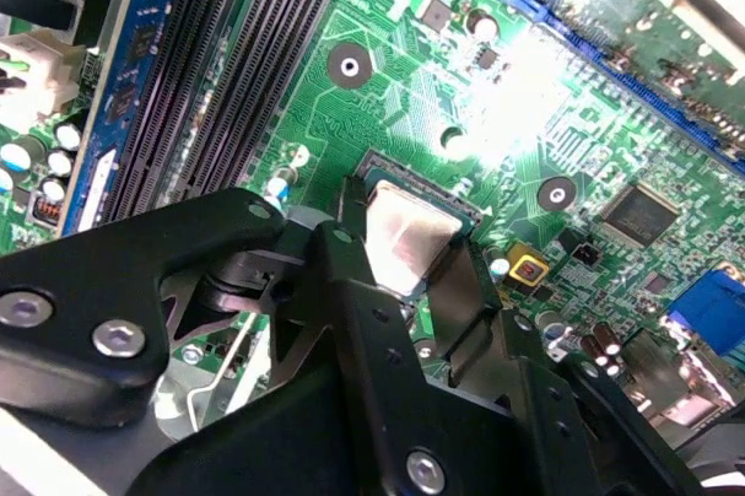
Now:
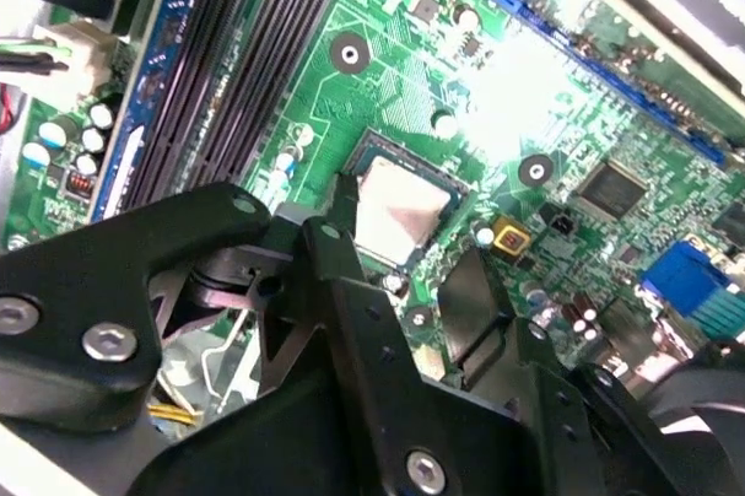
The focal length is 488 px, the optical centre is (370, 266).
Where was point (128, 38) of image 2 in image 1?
[97, 49]
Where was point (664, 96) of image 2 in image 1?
[717, 119]
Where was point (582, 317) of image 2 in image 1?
[604, 352]
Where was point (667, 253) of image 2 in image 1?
[697, 282]
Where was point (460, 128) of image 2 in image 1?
[473, 148]
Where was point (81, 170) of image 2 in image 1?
[48, 195]
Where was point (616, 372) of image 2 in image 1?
[639, 408]
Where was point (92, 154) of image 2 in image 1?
[60, 178]
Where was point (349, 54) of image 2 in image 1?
[348, 66]
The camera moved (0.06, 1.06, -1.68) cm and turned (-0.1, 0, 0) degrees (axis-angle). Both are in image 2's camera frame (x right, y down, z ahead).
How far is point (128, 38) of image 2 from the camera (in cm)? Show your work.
In image 1: (97, 49)
Lens distortion: small
Without the rotation = (97, 49) rotated by (0.1, 0, 0) degrees = (97, 48)
Shift in x = 97 - 128 = -31 px
Pixels from centre = 97 - 370 = -273 px
Depth = (focal length · move right - pixels from centre · move ahead) / shift = (488 · 0.06 - (-273) · (-1.68)) / (-31) = (29.28 - 458.64) / (-31) = -429.36 / (-31) = 13.9 cm
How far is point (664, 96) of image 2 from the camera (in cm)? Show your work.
In image 1: (717, 119)
Lens distortion: small
Without the rotation = (717, 119) rotated by (0.1, 0, 0) degrees = (717, 118)
Shift in x = 717 - 664 = 53 px
Pixels from centre = 717 - 370 = 347 px
Depth = (focal length · move right - pixels from centre · move ahead) / shift = (488 · 0.06 - 347 · (-1.68)) / 53 = (29.28 - (-582.96)) / 53 = 612.24 / 53 = 11.6 cm
